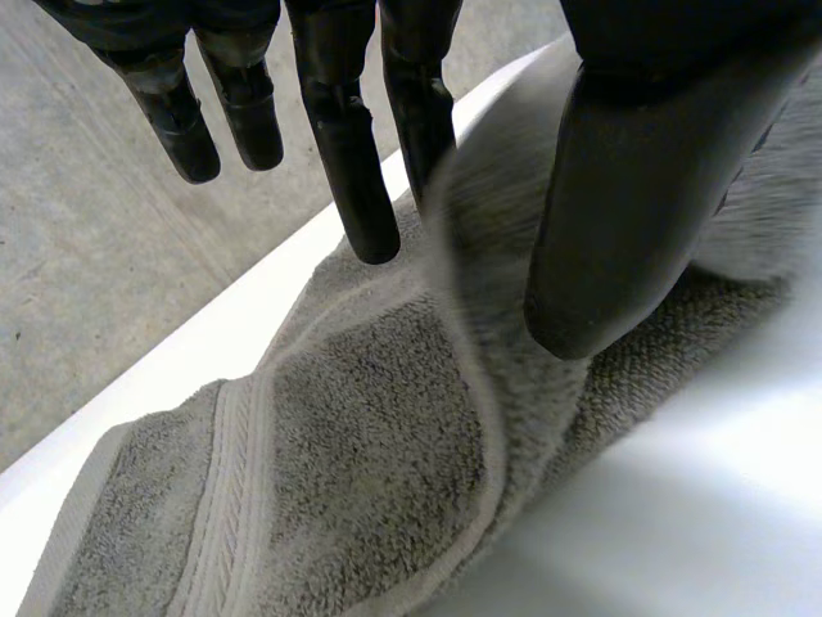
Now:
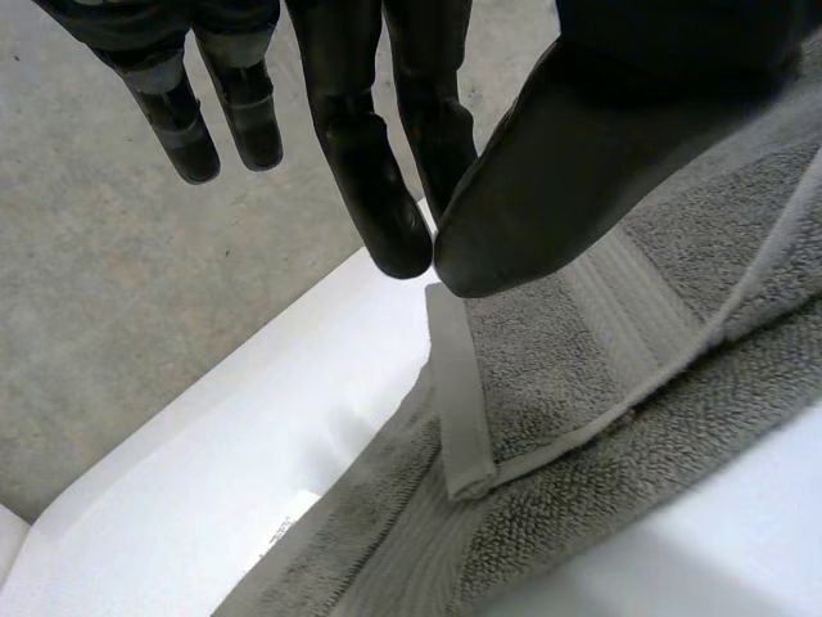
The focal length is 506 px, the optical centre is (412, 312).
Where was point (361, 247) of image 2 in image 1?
[192, 316]
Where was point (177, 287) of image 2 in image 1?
out of view
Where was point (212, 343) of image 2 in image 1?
[0, 443]
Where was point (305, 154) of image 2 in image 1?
[116, 220]
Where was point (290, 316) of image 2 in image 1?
[100, 403]
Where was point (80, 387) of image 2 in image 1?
out of view
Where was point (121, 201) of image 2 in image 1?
out of view
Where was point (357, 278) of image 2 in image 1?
[175, 355]
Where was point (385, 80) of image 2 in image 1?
hidden
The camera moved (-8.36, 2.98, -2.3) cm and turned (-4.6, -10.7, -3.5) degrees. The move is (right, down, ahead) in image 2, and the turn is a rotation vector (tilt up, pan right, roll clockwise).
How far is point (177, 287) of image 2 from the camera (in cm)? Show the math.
Same point in image 1: out of view, so can't triangulate
Estimated depth ≈ 60.0 cm
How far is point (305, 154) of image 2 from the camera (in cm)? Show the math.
Same point in image 1: (116, 220)
Lens distortion: small
With the camera's turn undone = (116, 220) rotated by (4.6, 10.7, 3.5) degrees = (234, 173)
Shift in x = 234 - 305 = -71 px
Pixels from centre = 234 - 412 = -178 px
Depth = (focal length · move right - pixels from centre · move ahead) / shift = (506 · (-8.36) - (-178) · (-2.3)) / (-71) = (-4230.16 - 409.4) / (-71) = -4639.56 / (-71) = 65.3 cm
